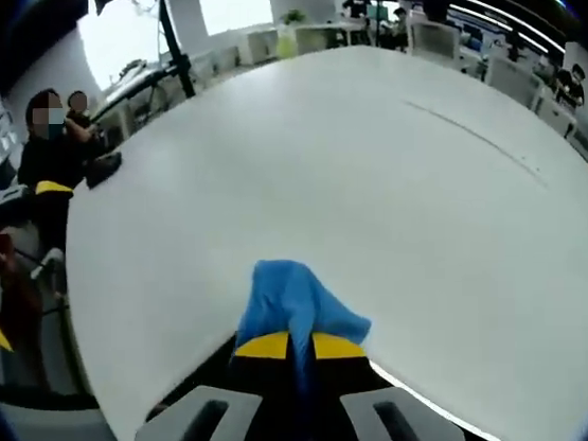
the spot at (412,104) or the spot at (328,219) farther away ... the spot at (412,104)
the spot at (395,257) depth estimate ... 157 millimetres
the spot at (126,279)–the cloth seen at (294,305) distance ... 175 millimetres
